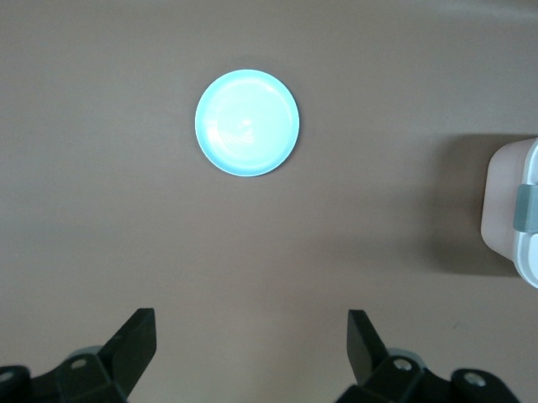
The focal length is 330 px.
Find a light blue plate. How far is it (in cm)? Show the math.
Pixel: (247, 113)
Edges: (247, 70), (247, 175)
Size in pixels = 175 - 70 = 105 px
Real size ~ 18.5 cm
Distance from the camera = focal length * real size / size in pixels = 330 * 18.5 / 105 = 58.1 cm
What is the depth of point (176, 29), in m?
0.576
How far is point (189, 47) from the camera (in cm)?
57.9
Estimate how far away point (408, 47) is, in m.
0.557
